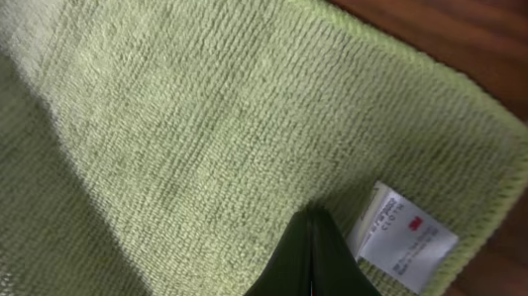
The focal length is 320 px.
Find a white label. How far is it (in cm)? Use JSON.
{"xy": [399, 238], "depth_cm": 9.3}
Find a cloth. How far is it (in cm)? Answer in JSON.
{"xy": [209, 105], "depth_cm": 9.9}
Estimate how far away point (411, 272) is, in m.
0.093
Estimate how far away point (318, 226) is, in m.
0.081
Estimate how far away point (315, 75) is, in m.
0.094
